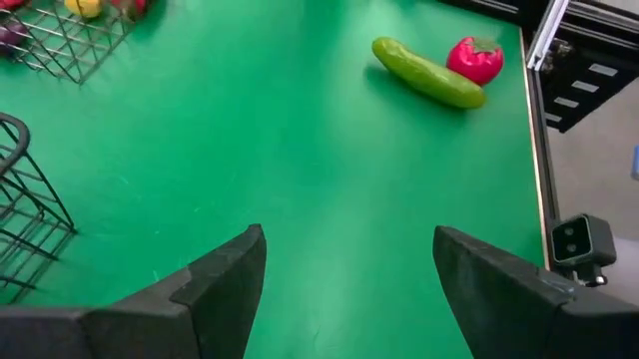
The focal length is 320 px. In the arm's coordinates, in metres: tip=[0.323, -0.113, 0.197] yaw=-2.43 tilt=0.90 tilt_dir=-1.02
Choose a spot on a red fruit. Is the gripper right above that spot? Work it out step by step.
Red fruit: pixel (475, 56)
Where the gripper would land: (291, 319)
Offset right in the picture ~ 0.210 m
Offset up in the picture ~ 0.301 m
Picture right, in the arm's axes = (cos(yaw), sin(yaw)) = (cos(-2.43), sin(-2.43)) = (-0.757, -0.653)
Picture up, in the arm's axes = (-sin(yaw), cos(yaw)) = (0.653, -0.757)
Move = offset right * picture right + offset up * picture up = 0.210 * (-0.757, -0.653) + 0.301 * (0.653, -0.757) = (0.038, -0.365) m
New position = tip + move = (0.323, -0.113) + (0.038, -0.365) = (0.361, -0.478) m
Distance to move = sqrt(0.038**2 + (-0.365)**2) = 0.367 m
Lined up (within 0.02 m)? 0.367 >= 0.02, so no
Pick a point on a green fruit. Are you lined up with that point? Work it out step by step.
Green fruit: pixel (429, 78)
Where the gripper would land: (291, 319)
Offset right in the picture ~ 0.155 m
Offset up in the picture ~ 0.278 m
Picture right, in the arm's axes = (cos(yaw), sin(yaw)) = (cos(-2.43), sin(-2.43)) = (-0.757, -0.653)
Picture up, in the arm's axes = (-sin(yaw), cos(yaw)) = (0.653, -0.757)
Move = offset right * picture right + offset up * picture up = 0.155 * (-0.757, -0.653) + 0.278 * (0.653, -0.757) = (0.064, -0.312) m
New position = tip + move = (0.323, -0.113) + (0.064, -0.312) = (0.387, -0.425) m
Distance to move = sqrt(0.064**2 + (-0.312)**2) = 0.318 m
Lined up (within 0.02 m)? 0.318 >= 0.02, so no
